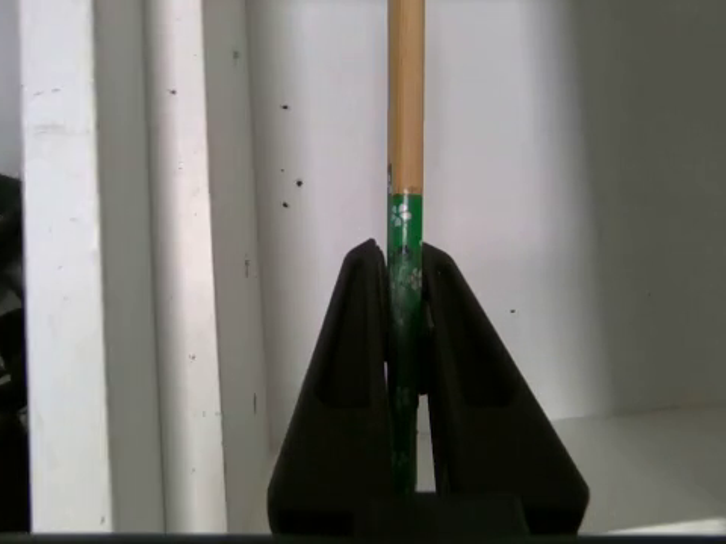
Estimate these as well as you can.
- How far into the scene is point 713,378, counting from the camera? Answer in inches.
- Maybe 11.4 inches.
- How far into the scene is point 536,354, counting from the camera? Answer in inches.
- Maybe 11.3 inches.
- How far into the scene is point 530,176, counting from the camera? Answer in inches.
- Maybe 11.7 inches.
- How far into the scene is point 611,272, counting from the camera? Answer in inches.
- Maybe 11.6 inches.
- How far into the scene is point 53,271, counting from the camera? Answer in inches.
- Maybe 4.4 inches.
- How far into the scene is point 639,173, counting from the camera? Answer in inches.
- Maybe 11.8 inches.
